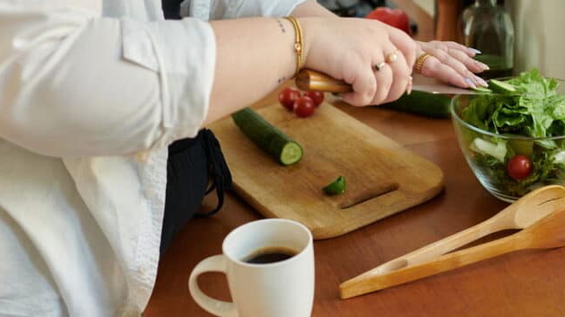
Tell me how far it is between pixel column 355, row 210 and the salad bowl at pixel column 528, row 133.
0.3 metres

Which is further into the scene, the salad bowl at pixel column 528, row 133 or pixel column 549, row 29?
Pixel column 549, row 29

Say which is nearer to the lens: pixel column 82, row 278 or pixel column 257, row 146.
Pixel column 82, row 278

Estimate the true distance between the kitchen knife at pixel column 343, row 87 and the glass bowl at pixel column 538, row 149.
0.4 metres

Say whether the kitchen knife is located less than 5 metres from the camera that shot this. Yes or no?
Yes

